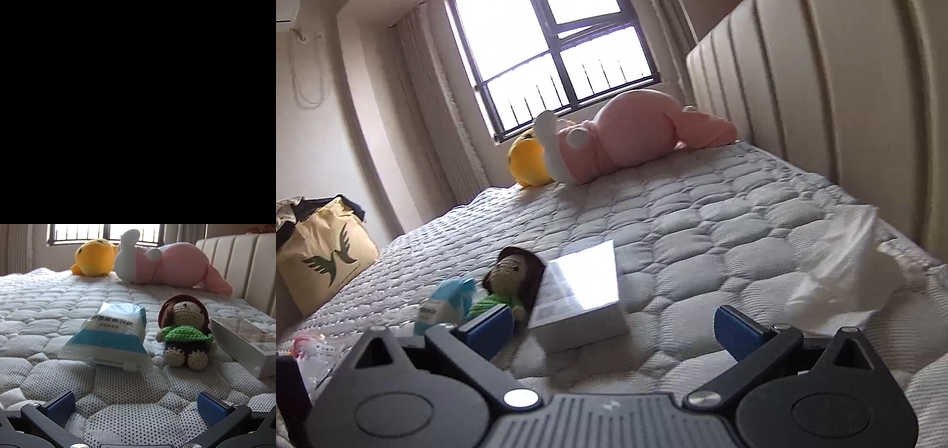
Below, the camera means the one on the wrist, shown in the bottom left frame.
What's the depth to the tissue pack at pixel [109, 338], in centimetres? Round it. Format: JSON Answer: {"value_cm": 19}
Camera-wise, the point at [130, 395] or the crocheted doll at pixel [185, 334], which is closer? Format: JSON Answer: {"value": "point at [130, 395]"}
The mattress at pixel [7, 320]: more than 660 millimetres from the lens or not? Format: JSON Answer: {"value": false}
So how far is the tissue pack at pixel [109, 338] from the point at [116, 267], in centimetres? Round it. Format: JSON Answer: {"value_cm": 65}
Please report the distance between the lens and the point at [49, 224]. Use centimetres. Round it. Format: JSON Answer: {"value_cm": 180}
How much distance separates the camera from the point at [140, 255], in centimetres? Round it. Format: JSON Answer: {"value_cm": 69}
